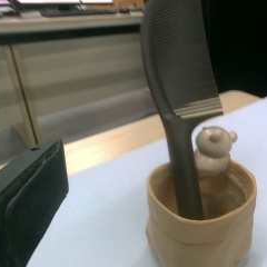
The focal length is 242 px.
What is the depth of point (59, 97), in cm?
134.2
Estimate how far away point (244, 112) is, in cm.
43.7
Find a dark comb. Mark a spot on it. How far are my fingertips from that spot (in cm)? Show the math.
Where the fingertips would meet: at (175, 147), depth ≈ 11.2 cm
Dark comb: at (179, 84), depth ≈ 17.2 cm
Ahead = object depth - fingertip depth = 17.2 - 11.2 = 6.0 cm
Right of the fingertips ≈ 0.9 cm
Down from the fingertips ≈ -4.2 cm
Total distance = √(ahead² + right² + down²) = √(6.0² + 0.9² + (-4.2)²) = 7.4 cm
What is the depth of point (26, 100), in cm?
123.1
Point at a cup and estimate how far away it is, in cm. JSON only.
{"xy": [201, 235], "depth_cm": 14.0}
